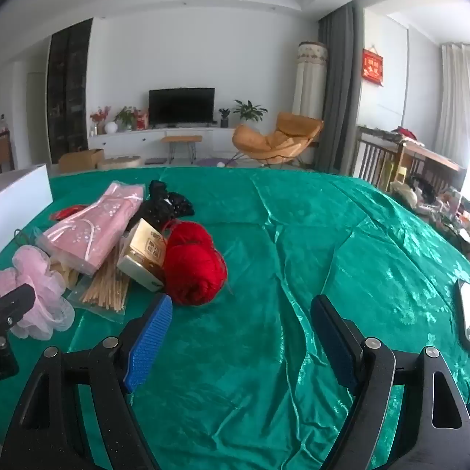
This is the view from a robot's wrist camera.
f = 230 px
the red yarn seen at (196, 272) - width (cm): 6.1
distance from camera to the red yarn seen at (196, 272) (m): 0.198
